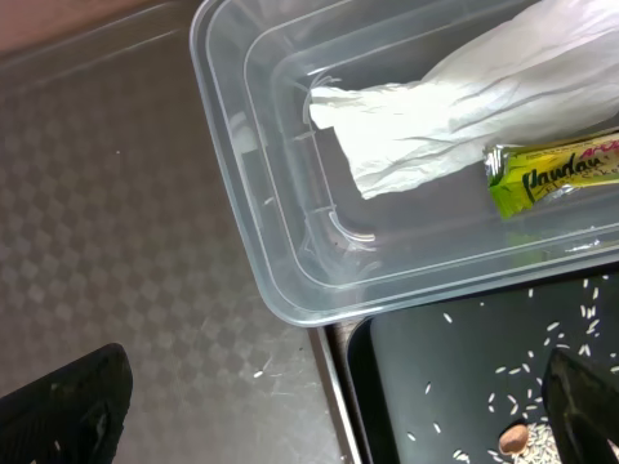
Give me the depth of point column 35, row 326.
[a] 609 millimetres
[b] 1179 millimetres
[c] 314 millimetres
Answer:
[c] 314 millimetres
Which has the larger depth value, point column 506, row 188 or point column 181, row 101?
[a] point column 181, row 101
[b] point column 506, row 188
Answer:
[a] point column 181, row 101
Which lies at the greater depth: point column 0, row 111 or point column 277, row 116?
[a] point column 277, row 116
[b] point column 0, row 111
Answer:
[b] point column 0, row 111
Give me the depth of point column 164, row 97.
[a] 275 millimetres
[b] 64 millimetres
[c] 31 millimetres
[d] 132 millimetres
Answer:
[a] 275 millimetres
How far is point column 164, row 97 to point column 506, row 188?
[a] 381 millimetres
[b] 122 millimetres
[c] 671 millimetres
[d] 216 millimetres
Answer:
[d] 216 millimetres
Point column 167, row 164 is how far from the camera?
[a] 279 millimetres
[b] 519 millimetres
Answer:
[a] 279 millimetres
Length of the straight line joining point column 167, row 164 and point column 277, row 116?
[a] 82 millimetres
[b] 162 millimetres
Answer:
[a] 82 millimetres
